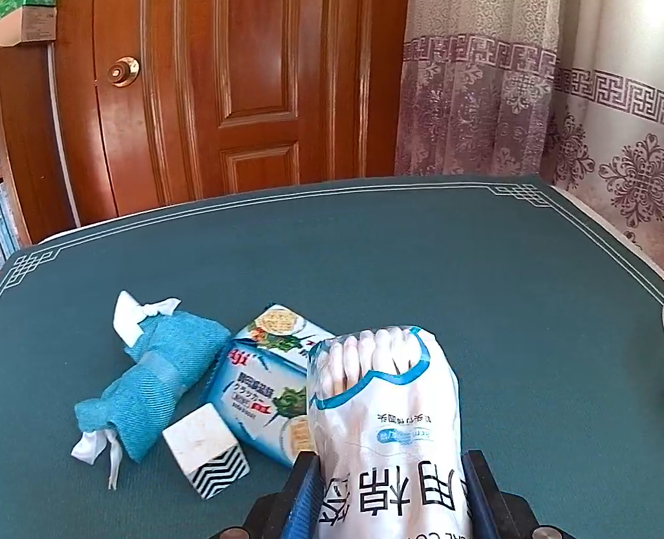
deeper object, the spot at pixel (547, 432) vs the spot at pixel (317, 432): spot at pixel (547, 432)
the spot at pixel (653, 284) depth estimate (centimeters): 31.9
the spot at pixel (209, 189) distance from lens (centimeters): 95.2
